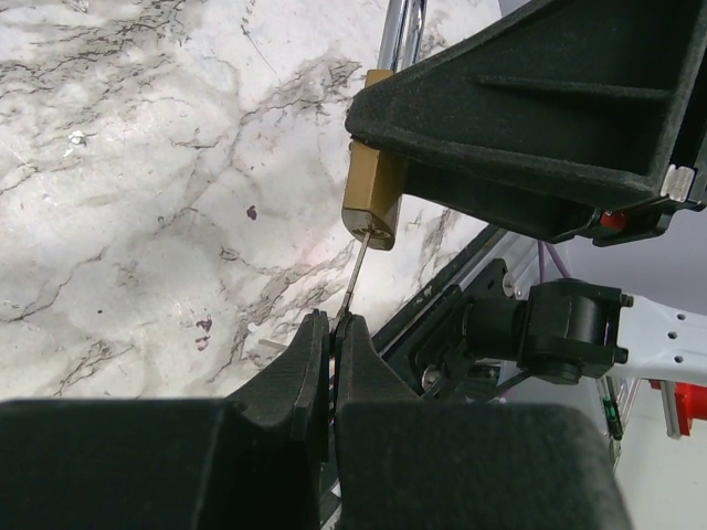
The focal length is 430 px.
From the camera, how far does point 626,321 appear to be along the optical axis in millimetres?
347

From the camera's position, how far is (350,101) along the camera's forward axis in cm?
35.5

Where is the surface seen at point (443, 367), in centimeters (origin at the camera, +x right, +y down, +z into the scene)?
(8.5, 9.6, 42.8)

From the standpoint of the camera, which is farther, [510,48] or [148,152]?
[148,152]

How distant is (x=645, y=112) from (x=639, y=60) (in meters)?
0.018

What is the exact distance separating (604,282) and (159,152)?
26.04 inches

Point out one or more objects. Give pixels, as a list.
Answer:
- tiny flat silver key [356,271]

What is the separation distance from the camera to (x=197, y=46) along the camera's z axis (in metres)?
0.264

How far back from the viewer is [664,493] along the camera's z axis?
2099mm

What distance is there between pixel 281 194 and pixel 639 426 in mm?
2797

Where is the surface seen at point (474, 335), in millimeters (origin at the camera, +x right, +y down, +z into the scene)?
(119, 66, 439)

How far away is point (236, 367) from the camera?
11.08 inches

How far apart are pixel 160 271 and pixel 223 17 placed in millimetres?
169

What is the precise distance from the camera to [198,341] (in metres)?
0.263

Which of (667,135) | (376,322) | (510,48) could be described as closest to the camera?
(667,135)

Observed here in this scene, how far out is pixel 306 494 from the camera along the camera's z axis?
0.248ft

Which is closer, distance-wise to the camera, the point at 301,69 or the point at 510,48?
the point at 510,48

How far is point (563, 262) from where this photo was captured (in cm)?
67.7
